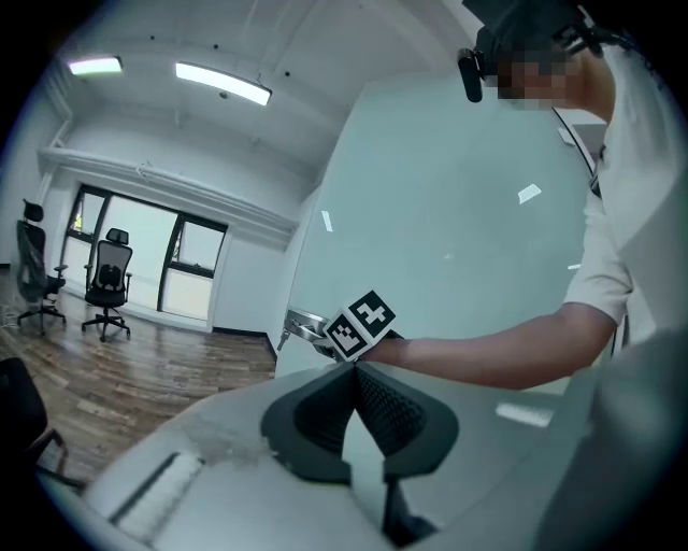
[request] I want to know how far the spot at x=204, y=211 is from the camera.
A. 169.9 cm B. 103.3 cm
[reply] A
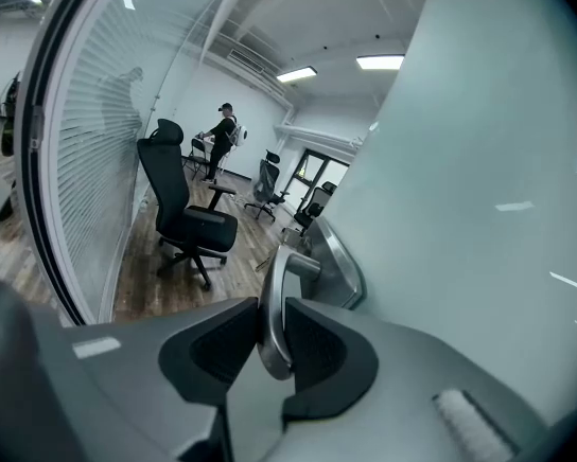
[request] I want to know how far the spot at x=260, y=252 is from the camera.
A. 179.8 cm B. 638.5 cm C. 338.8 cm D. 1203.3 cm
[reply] A
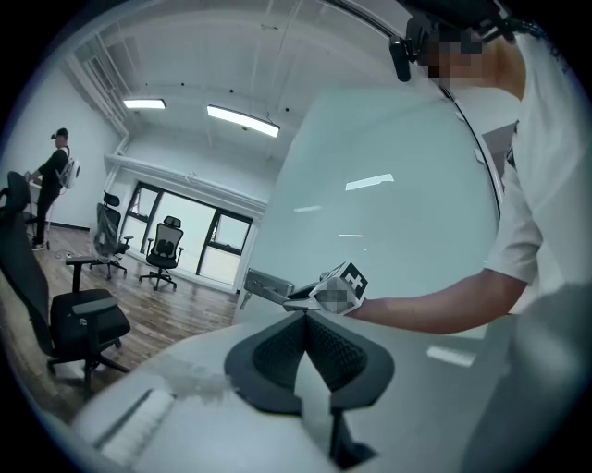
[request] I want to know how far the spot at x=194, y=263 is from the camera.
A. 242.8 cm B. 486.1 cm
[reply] A
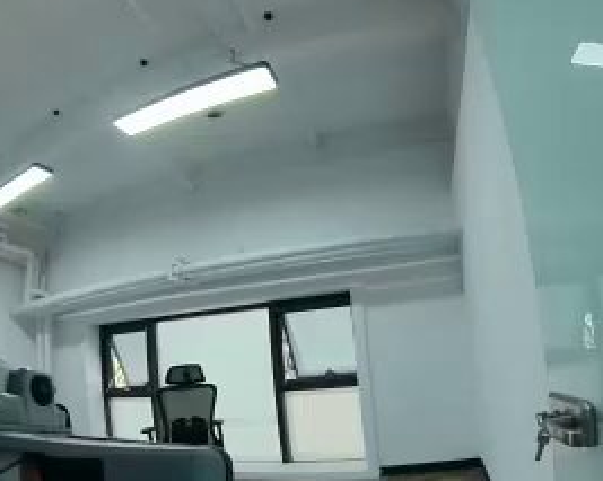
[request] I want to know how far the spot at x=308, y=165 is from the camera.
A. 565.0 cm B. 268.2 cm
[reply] B
